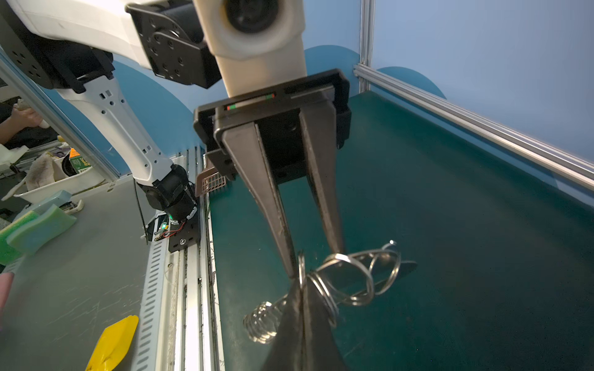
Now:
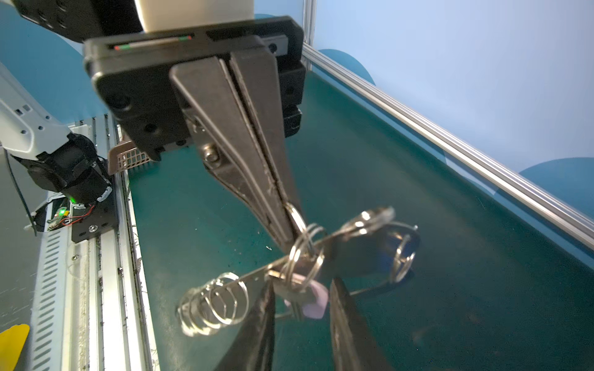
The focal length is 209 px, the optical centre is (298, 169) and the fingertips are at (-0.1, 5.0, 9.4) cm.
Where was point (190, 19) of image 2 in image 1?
[260, 84]
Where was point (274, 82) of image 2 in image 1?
[332, 130]
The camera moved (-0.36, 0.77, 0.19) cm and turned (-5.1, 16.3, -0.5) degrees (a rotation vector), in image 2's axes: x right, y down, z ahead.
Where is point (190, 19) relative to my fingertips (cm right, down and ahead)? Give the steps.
Match in image 1: (260, 84)
Lens distortion: small, but non-square pixels can throw off triangulation
Depth ≈ 9.8 cm
Right of the camera ≈ -5.1 cm
Down from the camera ≈ -6.6 cm
Offset = (right, down, depth) - fingertips = (-5.1, -6.6, 9.8) - (-0.1, 5.0, 9.4) = (-5.0, -11.6, 0.4) cm
Would closing now pinch that exact spot? no
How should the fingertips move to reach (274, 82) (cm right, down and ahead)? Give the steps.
Match in image 1: (332, 130)
Lens distortion: small, but non-square pixels can throw off triangulation
Depth ≈ 9.4 cm
Right of the camera ≈ -1.1 cm
Down from the camera ≈ -3.7 cm
Offset = (right, down, depth) - fingertips = (-1.1, -3.7, 9.4) - (-0.1, 5.0, 9.4) = (-1.0, -8.7, 0.0) cm
Would closing now pinch that exact spot? no
